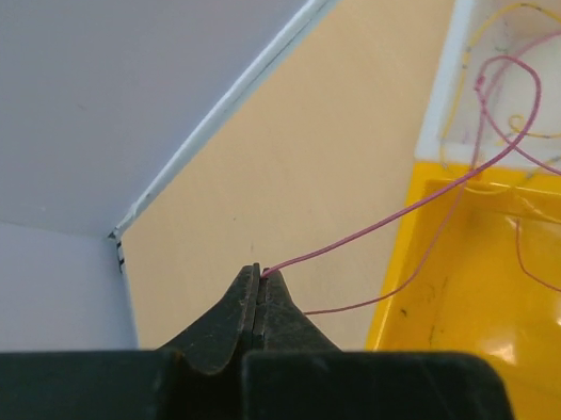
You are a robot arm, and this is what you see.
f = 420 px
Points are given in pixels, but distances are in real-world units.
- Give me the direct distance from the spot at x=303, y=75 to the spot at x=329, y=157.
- Best guess: 9.9 centimeters.
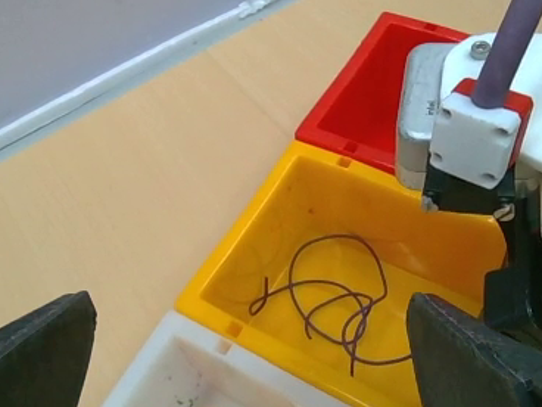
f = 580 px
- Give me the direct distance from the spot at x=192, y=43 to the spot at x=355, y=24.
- Best guess: 14.5 centimeters.
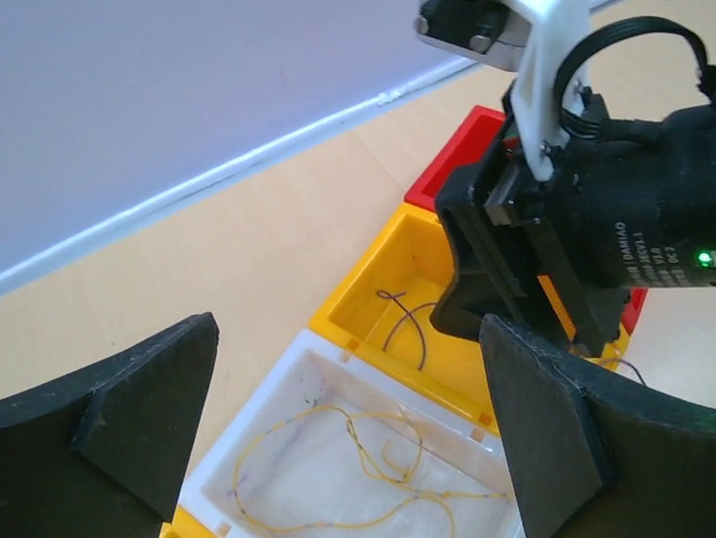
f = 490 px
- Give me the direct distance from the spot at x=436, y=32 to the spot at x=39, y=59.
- Best guess: 36.1 centimeters.
